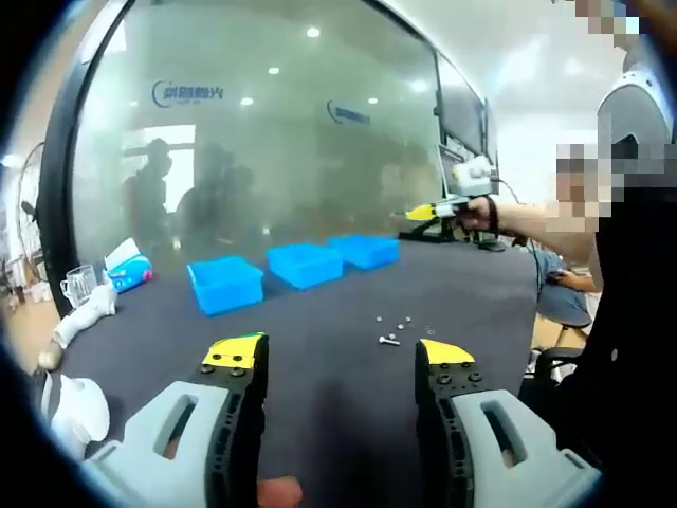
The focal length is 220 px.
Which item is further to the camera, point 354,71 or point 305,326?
point 354,71

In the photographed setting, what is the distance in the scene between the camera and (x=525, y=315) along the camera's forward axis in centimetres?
25.0

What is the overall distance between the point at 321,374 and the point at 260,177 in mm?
613

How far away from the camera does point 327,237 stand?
855mm

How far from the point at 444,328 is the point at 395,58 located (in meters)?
1.390

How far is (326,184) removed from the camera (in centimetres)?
81.4

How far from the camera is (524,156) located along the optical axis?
1758 millimetres

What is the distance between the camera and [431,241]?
0.788 metres

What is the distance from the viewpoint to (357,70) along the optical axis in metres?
0.805

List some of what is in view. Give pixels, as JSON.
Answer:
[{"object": "glass cup", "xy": [73, 285]}, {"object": "white cloth", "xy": [90, 309]}, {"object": "frosted glass wall", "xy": [275, 138]}, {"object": "tissue pack", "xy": [127, 265]}]

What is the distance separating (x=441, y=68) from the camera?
0.603 m

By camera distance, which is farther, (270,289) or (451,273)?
(451,273)

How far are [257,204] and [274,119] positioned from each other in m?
0.293

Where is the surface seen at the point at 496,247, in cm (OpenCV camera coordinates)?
(51.0, 0.5, 63.5)

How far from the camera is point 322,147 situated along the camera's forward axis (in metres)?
0.773

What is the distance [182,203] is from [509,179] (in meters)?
2.741

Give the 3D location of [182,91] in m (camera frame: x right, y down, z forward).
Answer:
(-0.479, -0.452, 0.406)

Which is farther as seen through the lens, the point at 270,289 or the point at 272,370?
the point at 270,289
